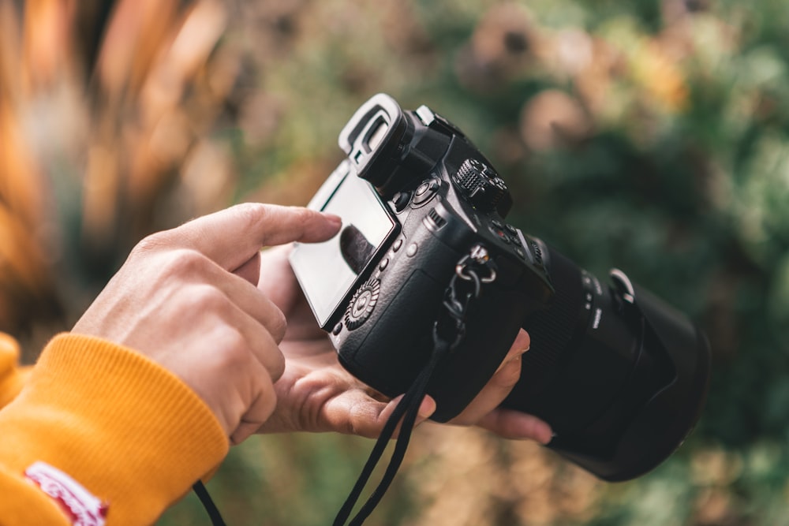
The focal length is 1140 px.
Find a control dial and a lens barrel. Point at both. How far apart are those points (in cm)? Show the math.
Control dial: pixel (480, 184), depth: about 48.7 cm
Lens barrel: pixel (611, 372), depth: about 53.5 cm
Gap in the image plane: about 10.7 cm
Depth gap = 53.5 - 48.7 = 4.8 cm
Distance = sqrt(gap in the image plane^2 + depth gap^2) = sqrt(10.7^2 + 4.8^2) = 11.7 cm
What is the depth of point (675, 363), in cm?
53.8
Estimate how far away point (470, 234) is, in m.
0.460
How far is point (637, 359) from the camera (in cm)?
54.0
